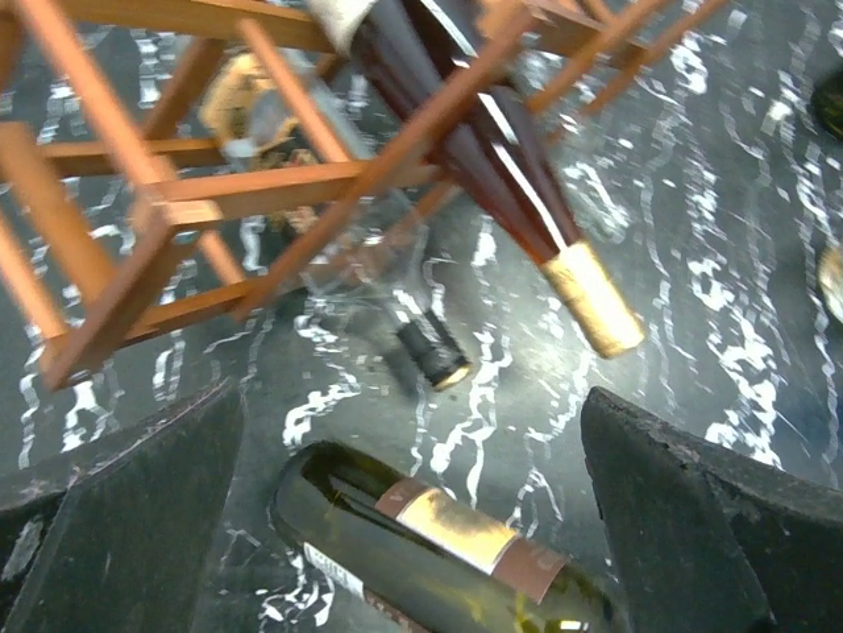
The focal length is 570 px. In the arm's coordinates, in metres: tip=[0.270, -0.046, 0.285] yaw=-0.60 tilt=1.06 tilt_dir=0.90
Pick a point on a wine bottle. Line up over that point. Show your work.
Wine bottle: at (414, 550)
Spot straight below the gripper: (369, 414)
Offset right in the image ≈ 0.019 m
Offset up in the image ≈ -0.073 m
Image right, in the arm's axes = (cos(yaw), sin(yaw)) = (cos(-0.60), sin(-0.60)) = (0.825, -0.565)
Image up, in the arm's axes = (-sin(yaw), cos(yaw)) = (0.565, 0.825)
Move = offset right * image right + offset up * image up = 0.019 * (0.825, -0.565) + (-0.073) * (0.565, 0.825) = (-0.026, -0.071) m
Goal = tip + move = (0.270, -0.046) + (-0.026, -0.071) = (0.244, -0.117) m
Length of the move = sqrt((-0.026)^2 + (-0.071)^2) = 0.076 m
Lined up before the move (within 0.02 m)? 0.076 >= 0.02, so no
